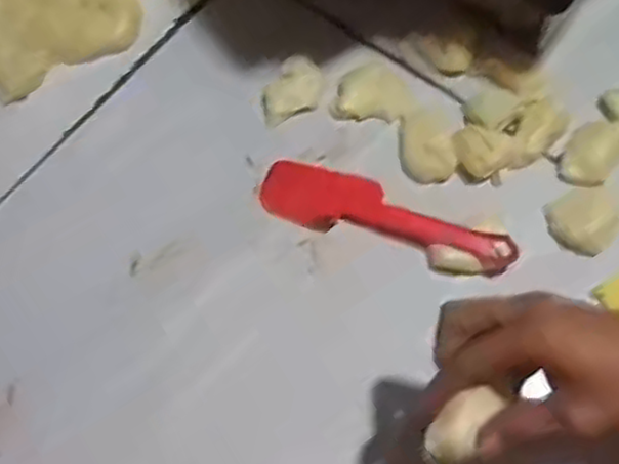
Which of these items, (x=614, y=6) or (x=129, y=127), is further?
(x=129, y=127)

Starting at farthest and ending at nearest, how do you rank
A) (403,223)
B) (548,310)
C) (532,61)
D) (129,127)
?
1. (129,127)
2. (532,61)
3. (403,223)
4. (548,310)

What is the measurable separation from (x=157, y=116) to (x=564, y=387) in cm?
65.1

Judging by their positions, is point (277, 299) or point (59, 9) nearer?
point (59, 9)

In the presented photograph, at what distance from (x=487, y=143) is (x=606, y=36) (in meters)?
0.234

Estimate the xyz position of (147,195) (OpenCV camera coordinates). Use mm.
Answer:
(-192, -44, 871)

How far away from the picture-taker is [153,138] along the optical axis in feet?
2.907

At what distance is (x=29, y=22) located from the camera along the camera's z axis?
64.0 cm

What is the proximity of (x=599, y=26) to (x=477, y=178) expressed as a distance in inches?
9.84

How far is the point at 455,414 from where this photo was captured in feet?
1.288

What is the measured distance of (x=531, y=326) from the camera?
0.374 metres

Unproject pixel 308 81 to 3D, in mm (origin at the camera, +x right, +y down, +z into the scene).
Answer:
(0, -123, 603)

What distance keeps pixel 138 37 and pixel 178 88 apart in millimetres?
262

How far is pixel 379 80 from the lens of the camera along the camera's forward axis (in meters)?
0.622

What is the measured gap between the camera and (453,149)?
0.571m

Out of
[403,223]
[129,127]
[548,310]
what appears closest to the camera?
[548,310]

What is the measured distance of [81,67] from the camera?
0.627 metres

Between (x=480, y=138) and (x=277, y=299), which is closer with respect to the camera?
(x=480, y=138)

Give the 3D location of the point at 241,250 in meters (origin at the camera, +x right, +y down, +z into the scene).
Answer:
(-0.083, 0.023, 0.902)

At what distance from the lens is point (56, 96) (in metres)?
0.616

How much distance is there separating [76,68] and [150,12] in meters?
0.081

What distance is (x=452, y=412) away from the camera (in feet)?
1.292

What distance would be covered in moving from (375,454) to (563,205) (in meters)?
0.234
